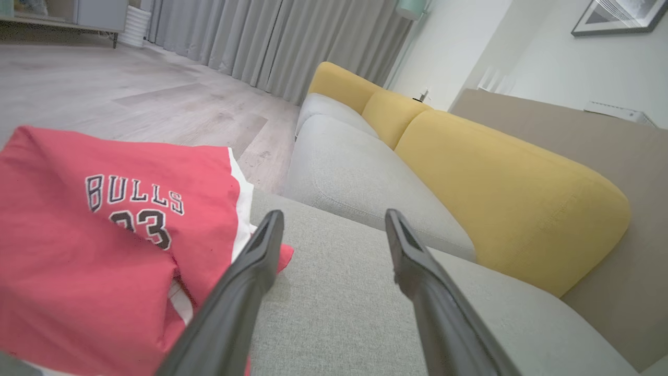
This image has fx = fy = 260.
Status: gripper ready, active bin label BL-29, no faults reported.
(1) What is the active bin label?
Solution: BL-29
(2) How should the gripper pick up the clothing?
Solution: Gently pinch a fold of fabric.
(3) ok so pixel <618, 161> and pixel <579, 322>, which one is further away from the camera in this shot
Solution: pixel <618, 161>
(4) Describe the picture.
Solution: A gripper reaches over a gray and yellow sofa with a red Bulls jersey lying on it, in a room with a wood-look floor and gray curtains.
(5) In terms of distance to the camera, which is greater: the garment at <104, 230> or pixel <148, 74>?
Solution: pixel <148, 74>
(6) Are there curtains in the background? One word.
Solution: Yes
